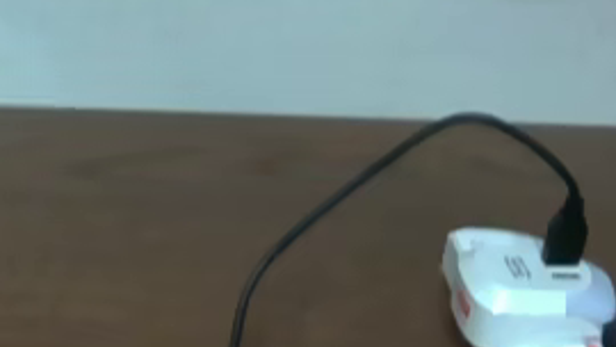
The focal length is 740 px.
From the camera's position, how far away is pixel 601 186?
574mm

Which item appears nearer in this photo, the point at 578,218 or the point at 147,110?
the point at 578,218

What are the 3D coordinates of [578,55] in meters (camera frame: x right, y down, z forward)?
(0.212, -0.095, 0.627)

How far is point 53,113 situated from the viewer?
1.993 ft

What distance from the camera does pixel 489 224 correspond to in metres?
0.51

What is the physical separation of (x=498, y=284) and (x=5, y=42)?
1.446ft

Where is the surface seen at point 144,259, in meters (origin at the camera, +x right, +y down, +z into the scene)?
(-0.100, 0.052, 0.443)

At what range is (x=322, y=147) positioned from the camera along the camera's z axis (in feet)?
1.94

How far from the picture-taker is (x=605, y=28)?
2.023 ft

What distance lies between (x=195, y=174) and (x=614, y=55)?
0.35m

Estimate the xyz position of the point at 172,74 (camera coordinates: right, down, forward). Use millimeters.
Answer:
(-115, -84, 613)

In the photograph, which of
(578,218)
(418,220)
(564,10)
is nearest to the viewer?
(578,218)

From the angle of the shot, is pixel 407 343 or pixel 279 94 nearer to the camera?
pixel 407 343

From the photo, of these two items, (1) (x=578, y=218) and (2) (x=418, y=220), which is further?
(2) (x=418, y=220)

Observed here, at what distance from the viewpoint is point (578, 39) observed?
0.62 meters

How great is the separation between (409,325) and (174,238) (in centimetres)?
15.2

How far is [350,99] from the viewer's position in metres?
0.63

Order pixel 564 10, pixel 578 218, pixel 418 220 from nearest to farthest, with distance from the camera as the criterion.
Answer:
pixel 578 218 < pixel 418 220 < pixel 564 10

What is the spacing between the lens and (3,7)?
1.891 feet

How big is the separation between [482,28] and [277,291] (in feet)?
0.98

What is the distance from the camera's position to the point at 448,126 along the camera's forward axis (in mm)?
640

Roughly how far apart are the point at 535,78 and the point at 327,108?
6.63 inches

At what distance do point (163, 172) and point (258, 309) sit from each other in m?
0.16
